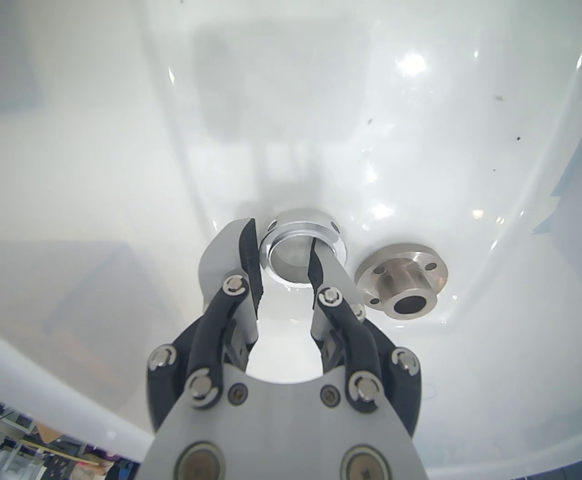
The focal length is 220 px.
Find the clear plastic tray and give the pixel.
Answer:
(432, 136)

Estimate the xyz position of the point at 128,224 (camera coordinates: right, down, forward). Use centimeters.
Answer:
(-10.0, -1.1, 13.7)

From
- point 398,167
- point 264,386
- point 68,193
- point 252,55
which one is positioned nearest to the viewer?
point 264,386

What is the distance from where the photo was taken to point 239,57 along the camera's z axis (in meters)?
0.083

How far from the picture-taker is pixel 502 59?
0.075 meters

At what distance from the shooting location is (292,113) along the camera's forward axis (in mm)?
94

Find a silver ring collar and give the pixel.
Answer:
[327, 230]

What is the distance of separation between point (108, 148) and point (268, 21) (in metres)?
0.097

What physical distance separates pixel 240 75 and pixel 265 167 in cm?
3.9

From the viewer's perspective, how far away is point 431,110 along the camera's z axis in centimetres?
8.9

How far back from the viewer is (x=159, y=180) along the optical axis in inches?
4.59

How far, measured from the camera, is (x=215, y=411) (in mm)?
55

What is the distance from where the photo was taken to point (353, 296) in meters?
0.090

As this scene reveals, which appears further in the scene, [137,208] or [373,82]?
[137,208]

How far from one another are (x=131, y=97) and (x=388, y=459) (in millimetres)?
156

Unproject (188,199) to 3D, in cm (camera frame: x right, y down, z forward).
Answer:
(-5.4, -2.5, 12.2)

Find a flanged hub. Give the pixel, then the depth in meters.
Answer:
[403, 277], 0.123 meters

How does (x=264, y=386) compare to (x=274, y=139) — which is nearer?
(x=264, y=386)

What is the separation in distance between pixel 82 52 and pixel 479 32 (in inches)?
6.38

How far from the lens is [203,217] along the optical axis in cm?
12.9
